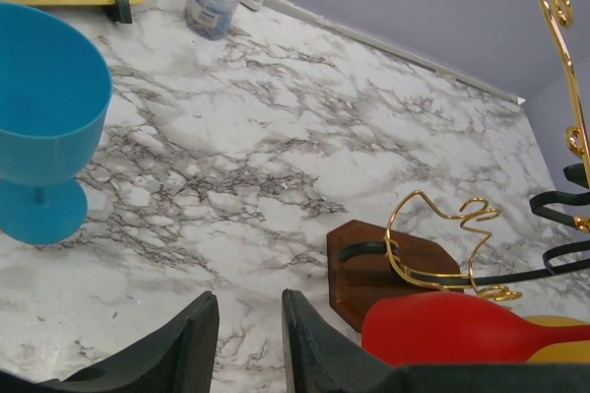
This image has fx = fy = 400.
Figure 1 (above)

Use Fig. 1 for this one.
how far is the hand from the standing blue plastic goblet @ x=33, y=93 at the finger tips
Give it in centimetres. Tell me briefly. Something like 21.9 cm.
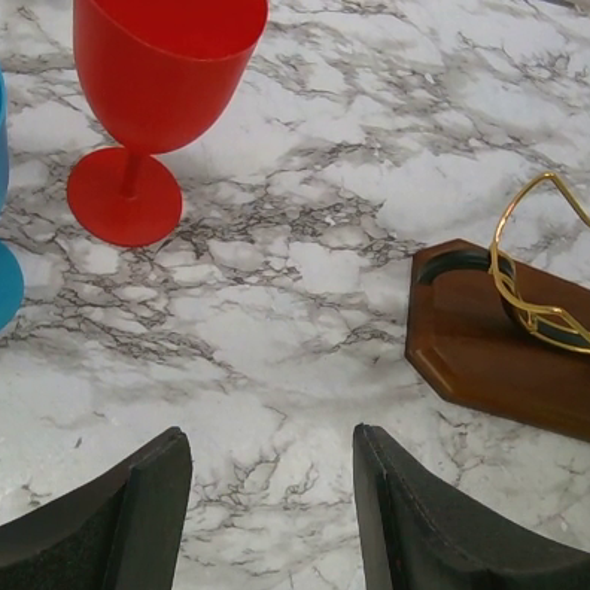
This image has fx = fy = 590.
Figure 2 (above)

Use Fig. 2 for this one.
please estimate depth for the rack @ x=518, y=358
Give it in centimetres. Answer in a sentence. I'd estimate 44.9 cm.
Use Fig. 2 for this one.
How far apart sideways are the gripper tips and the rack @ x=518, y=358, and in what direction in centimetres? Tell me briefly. 17.7 cm to the right or so.
